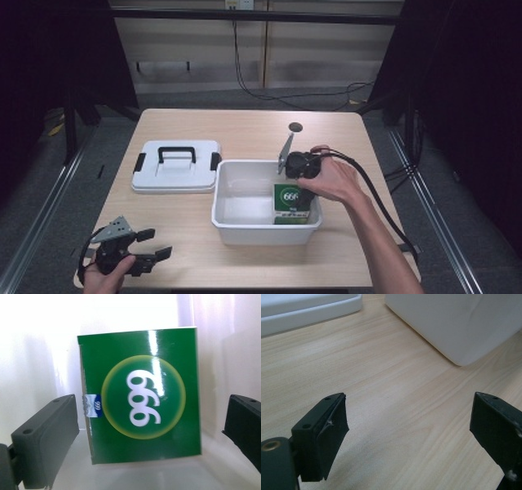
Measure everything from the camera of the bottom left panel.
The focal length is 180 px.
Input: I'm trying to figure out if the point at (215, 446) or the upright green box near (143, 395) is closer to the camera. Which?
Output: The upright green box near (143, 395)
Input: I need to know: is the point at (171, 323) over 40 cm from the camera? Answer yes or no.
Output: No
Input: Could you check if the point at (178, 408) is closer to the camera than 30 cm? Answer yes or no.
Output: Yes
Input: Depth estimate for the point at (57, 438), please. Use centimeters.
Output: Roughly 7.6 cm
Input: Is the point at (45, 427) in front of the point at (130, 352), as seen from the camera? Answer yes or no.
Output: Yes
